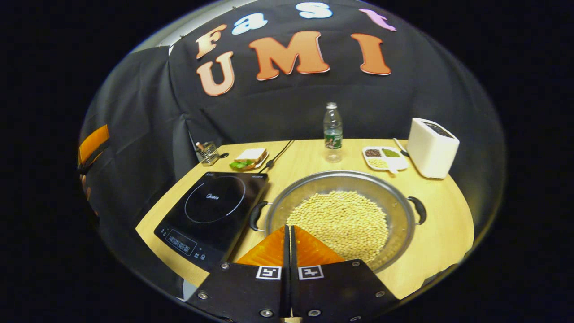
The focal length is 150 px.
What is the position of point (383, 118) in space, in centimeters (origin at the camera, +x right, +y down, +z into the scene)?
(50.9, -28.0, 60.9)

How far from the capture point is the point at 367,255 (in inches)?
7.02

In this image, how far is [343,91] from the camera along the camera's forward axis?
59.0 cm

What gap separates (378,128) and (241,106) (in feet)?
2.597

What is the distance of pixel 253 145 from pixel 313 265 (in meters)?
0.772

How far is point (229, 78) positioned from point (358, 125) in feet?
2.602

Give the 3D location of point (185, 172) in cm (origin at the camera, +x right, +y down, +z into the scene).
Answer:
(-71.7, 5.6, 82.0)

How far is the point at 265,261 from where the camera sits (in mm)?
77

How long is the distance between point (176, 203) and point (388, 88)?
1.037 meters

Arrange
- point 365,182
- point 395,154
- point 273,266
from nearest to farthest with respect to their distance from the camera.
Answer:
point 273,266 → point 365,182 → point 395,154

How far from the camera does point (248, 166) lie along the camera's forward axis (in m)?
0.518

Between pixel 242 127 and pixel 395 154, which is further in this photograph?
pixel 242 127

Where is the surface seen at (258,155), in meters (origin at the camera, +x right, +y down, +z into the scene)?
(-0.114, -0.042, 0.554)

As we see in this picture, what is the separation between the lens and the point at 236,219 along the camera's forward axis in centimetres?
27.8

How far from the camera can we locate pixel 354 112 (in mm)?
641

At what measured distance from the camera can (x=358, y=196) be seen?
11.97 inches

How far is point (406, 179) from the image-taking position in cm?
33.7

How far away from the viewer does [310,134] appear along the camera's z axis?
78.3 centimetres

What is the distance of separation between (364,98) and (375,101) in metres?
0.062

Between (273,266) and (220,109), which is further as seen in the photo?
(220,109)

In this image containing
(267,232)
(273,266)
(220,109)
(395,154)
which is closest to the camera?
(273,266)

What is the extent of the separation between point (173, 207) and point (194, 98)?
0.887 m

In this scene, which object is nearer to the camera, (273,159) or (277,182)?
(277,182)
